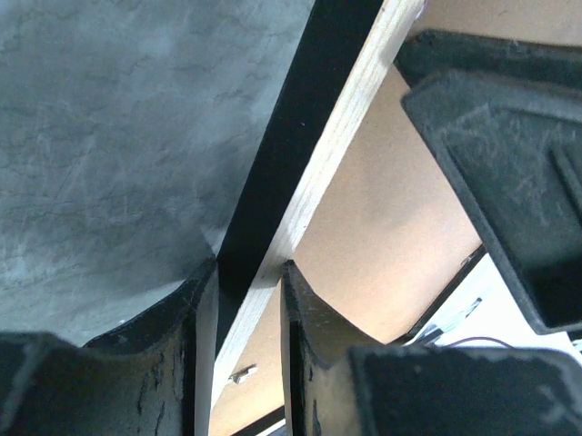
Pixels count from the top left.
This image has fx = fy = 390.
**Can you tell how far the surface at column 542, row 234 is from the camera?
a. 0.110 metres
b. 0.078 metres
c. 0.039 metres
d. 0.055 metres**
a

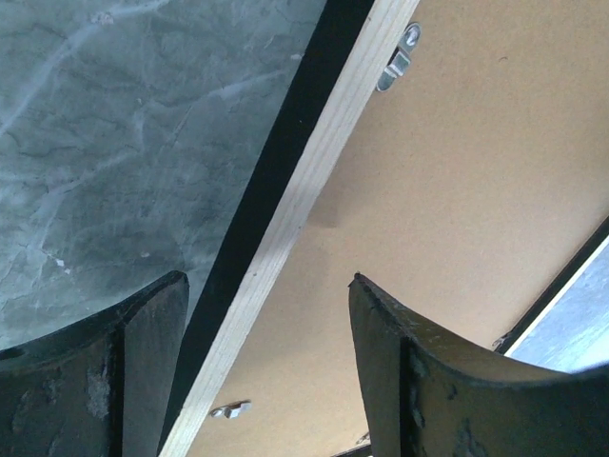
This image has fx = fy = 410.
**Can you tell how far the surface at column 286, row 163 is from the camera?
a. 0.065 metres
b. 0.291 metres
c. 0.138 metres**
c

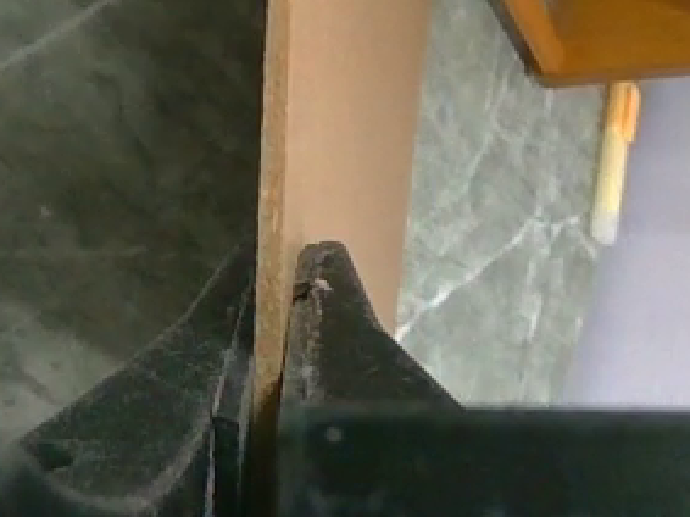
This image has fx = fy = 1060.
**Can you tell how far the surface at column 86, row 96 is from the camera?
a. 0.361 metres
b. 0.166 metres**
a

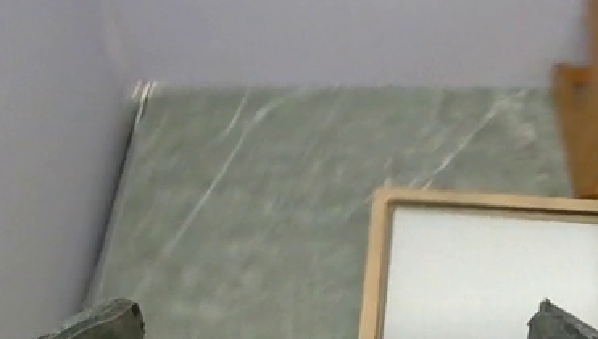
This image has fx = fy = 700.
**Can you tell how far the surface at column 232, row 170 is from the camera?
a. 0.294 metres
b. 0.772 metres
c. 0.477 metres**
b

